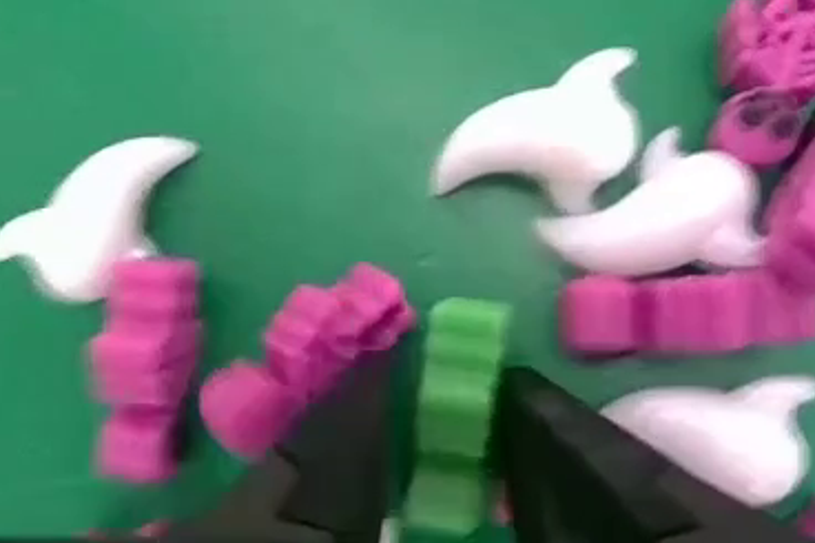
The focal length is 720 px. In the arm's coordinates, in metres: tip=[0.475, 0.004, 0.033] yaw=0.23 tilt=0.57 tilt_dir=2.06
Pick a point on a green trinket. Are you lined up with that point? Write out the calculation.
Green trinket: at (455, 404)
Going straight down, the gripper lands at: (449, 394)
Offset right in the picture ≈ 0.001 m
Offset up in the picture ≈ -0.002 m
Picture right, in the arm's axes = (cos(yaw), sin(yaw)) = (cos(0.23), sin(0.23)) = (0.974, 0.228)
Picture up, in the arm's axes = (-sin(yaw), cos(yaw)) = (-0.228, 0.974)
Move = offset right * picture right + offset up * picture up = 0.001 * (0.974, 0.228) + (-0.002) * (-0.228, 0.974) = (0.001, -0.002) m
Target = tip + move = (0.475, 0.004) + (0.001, -0.002) = (0.476, 0.002) m
Length of the move = sqrt(0.001^2 + (-0.002)^2) = 0.002 m
Lined up (within 0.02 m)? 0.002 < 0.02, so yes
